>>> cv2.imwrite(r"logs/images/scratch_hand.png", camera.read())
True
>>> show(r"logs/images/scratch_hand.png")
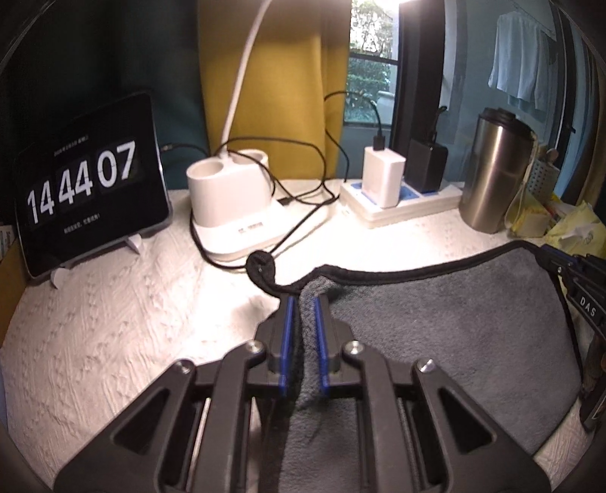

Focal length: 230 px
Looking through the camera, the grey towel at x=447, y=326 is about 5 in away.
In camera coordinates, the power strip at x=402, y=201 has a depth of 10 in.
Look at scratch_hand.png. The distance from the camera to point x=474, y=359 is 4 in.
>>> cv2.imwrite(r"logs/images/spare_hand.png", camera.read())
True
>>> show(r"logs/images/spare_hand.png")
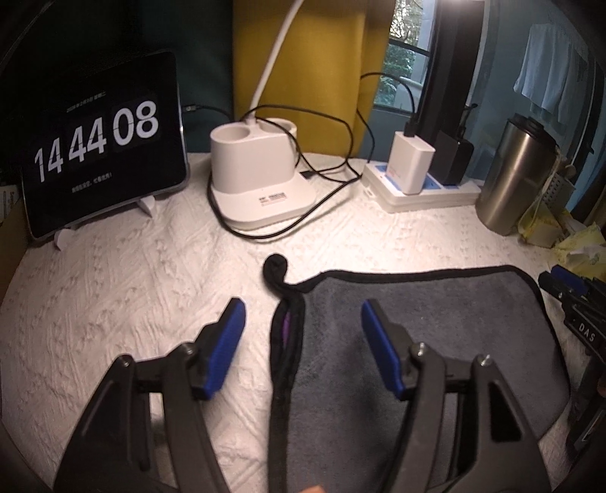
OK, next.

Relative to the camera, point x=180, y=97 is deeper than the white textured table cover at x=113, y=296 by 3 in.
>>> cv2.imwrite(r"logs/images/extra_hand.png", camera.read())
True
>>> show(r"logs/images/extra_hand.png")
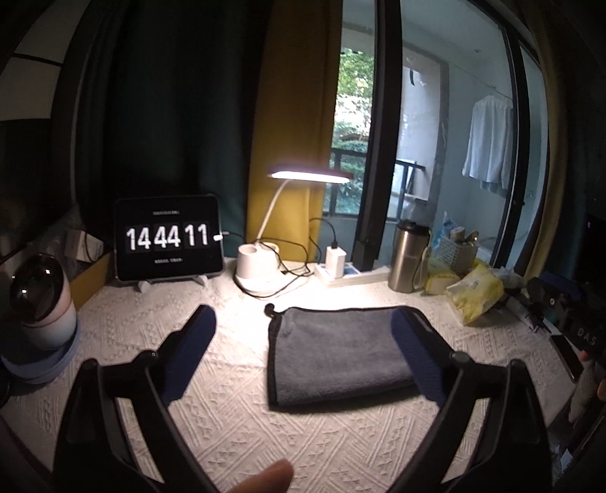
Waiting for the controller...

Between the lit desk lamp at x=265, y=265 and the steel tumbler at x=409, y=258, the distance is 13 in.
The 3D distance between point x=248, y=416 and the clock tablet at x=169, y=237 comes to 15 in.
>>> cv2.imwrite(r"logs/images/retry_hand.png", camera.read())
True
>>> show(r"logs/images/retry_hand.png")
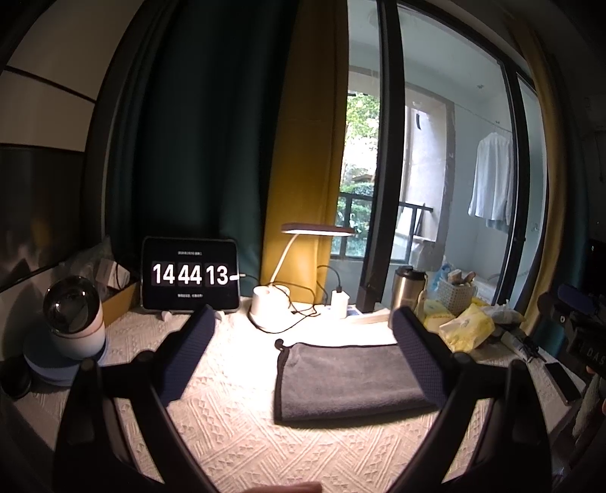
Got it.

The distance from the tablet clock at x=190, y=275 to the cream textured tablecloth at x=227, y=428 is 15 in.
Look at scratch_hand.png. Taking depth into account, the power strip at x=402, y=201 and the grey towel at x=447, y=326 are 7 in apart.
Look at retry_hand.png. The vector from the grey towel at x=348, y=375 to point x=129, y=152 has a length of 29 in.
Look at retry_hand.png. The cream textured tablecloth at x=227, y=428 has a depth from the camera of 9 in.
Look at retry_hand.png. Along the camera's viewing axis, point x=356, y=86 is 70 in out.
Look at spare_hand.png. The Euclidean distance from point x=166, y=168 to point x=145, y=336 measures 7 in.
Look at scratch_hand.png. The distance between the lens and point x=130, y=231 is 9 in.
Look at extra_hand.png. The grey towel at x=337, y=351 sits 13 in from the camera.
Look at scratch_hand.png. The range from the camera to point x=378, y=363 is 3 in.
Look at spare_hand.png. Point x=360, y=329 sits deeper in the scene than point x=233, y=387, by 1 in.
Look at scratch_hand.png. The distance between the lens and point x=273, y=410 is 3 in.
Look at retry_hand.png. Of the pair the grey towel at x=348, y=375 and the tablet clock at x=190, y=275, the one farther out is the tablet clock.
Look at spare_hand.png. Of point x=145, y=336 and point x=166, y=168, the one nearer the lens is point x=145, y=336.
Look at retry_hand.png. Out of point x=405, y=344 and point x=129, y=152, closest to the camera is point x=405, y=344.
